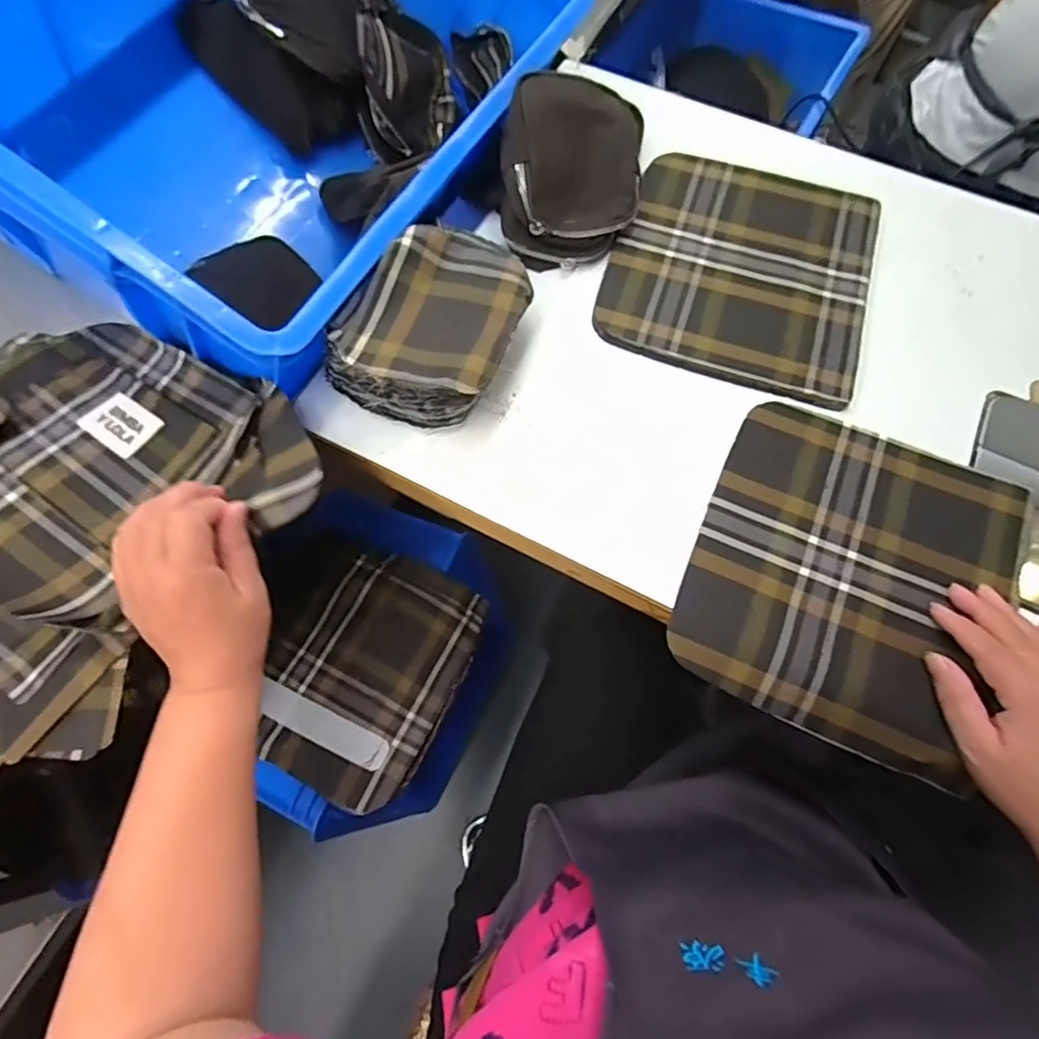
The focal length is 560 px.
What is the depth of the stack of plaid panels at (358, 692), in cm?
60.3
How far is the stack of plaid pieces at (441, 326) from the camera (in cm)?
45.4
